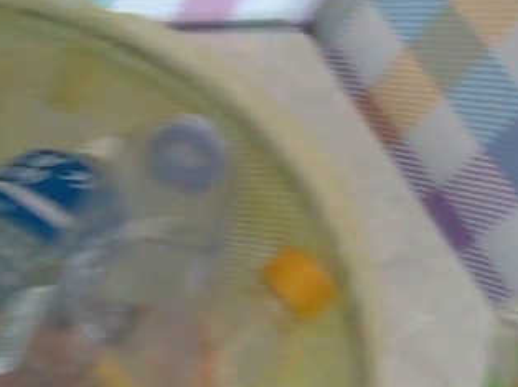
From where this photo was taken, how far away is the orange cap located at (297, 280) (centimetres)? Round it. About 26 centimetres
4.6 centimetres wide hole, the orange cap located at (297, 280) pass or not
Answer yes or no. Yes
